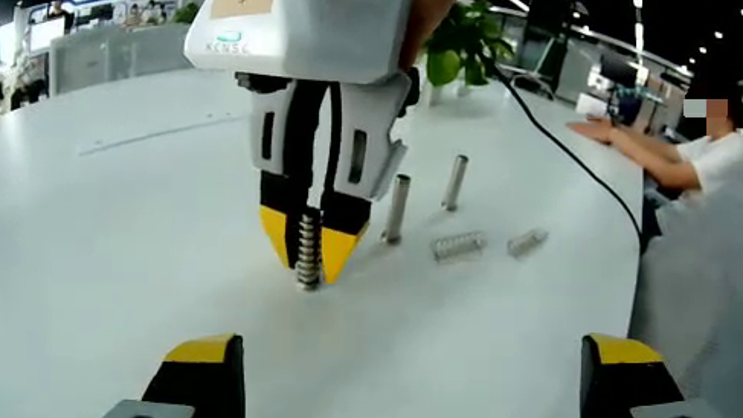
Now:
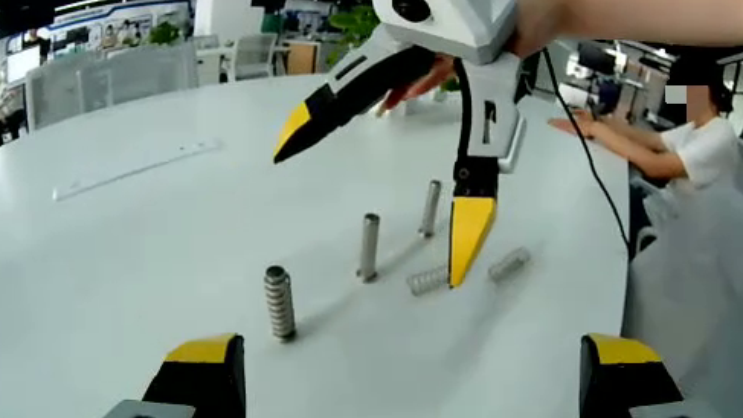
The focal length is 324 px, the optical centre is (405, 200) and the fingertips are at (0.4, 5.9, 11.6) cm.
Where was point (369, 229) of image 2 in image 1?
[399, 191]
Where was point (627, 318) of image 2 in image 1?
[637, 304]
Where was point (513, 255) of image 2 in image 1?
[531, 233]
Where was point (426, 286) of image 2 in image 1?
[449, 251]
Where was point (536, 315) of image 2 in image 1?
[551, 290]
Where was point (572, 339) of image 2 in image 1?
[576, 336]
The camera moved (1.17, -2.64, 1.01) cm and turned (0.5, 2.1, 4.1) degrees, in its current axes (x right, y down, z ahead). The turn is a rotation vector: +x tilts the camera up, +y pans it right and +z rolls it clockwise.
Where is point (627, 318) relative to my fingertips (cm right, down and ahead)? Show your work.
Match in image 1: (637, 304)
Lens distortion: too large to triangulate
Depth ≈ 25.4 cm
Right of the camera ≈ 22.4 cm
Down from the camera ≈ 11.9 cm
From the fingertips = (right, down, depth) - fingertips = (22.4, 11.9, 25.4) - (0.4, 5.9, 11.6) = (22.0, 6.0, 13.8) cm
If I closed now, would that point be between the fingertips? no
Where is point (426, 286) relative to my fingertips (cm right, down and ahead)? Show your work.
Match in image 1: (449, 251)
Lens distortion: small
Corrected for the turn = (449, 251) rotated by (-0.5, -2.1, -4.1) degrees = (441, 251)
Shift in y = 251 - 286 = -35 px
Pixels from centre = 251 - 200 = 51 px
Depth = (focal length × move down - pixels from centre × move ahead) / shift = (324 × (-2.64) - 51 × 1.01) / (-35) = (-855.36 - 51.51) / (-35) = -906.87 / (-35) = 25.9 cm
Right of the camera ≈ 1.8 cm
Down from the camera ≈ 7.1 cm
From the fingertips = (right, down, depth) - fingertips = (1.8, 7.1, 25.9) - (0.4, 5.9, 11.6) = (1.4, 1.2, 14.3) cm
If I closed now, would that point be between the fingertips? no
